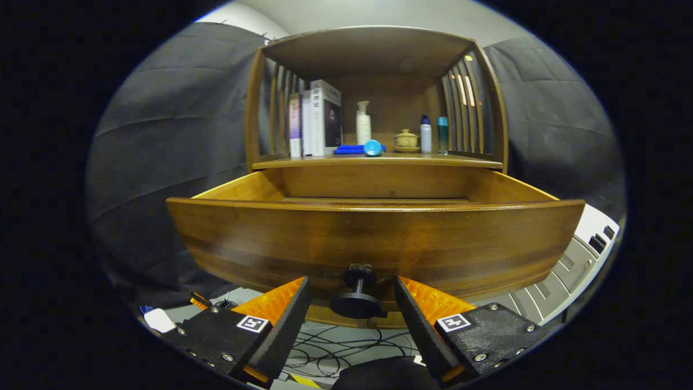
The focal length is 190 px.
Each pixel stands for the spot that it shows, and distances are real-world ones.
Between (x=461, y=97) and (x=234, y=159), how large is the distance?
1.07 m

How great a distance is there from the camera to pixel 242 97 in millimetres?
859

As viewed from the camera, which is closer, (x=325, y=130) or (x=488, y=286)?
(x=488, y=286)

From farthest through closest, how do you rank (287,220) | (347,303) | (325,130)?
1. (325,130)
2. (287,220)
3. (347,303)

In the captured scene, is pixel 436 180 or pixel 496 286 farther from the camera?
pixel 436 180

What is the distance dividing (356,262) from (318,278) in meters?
0.04

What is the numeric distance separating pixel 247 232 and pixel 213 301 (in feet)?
3.56

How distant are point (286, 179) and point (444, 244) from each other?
43.6 centimetres

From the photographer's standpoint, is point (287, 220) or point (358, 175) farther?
point (358, 175)

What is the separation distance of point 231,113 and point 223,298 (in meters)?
1.22

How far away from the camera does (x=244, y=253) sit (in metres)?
0.16

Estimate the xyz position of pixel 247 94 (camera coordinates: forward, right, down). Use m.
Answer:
(0.325, -0.232, -0.271)

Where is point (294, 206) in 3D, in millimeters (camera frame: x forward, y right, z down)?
(131, -38, 9)

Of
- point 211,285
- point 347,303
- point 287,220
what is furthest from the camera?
point 211,285

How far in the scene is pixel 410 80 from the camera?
54.7 centimetres

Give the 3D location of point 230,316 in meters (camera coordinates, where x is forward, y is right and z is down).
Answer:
(0.060, -0.061, 0.071)

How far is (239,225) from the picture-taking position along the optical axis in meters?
0.14

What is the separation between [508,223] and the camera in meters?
0.11

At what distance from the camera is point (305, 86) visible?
606mm

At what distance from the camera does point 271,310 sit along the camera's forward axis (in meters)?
0.09

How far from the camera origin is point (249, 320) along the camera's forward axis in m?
0.06

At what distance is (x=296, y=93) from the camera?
49.1cm

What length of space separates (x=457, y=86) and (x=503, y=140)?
0.29 meters
